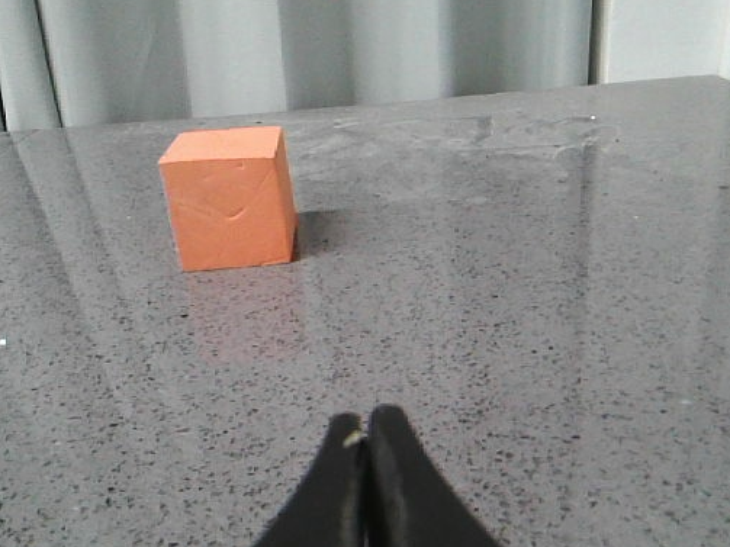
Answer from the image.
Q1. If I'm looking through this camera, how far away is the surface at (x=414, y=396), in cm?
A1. 27.2

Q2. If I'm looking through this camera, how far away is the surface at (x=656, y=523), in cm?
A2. 21.0

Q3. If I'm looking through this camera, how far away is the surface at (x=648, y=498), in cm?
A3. 21.8

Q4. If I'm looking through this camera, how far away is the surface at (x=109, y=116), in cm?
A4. 72.4

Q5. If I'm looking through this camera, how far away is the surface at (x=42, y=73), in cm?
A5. 69.8

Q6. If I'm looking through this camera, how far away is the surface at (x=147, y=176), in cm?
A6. 55.3

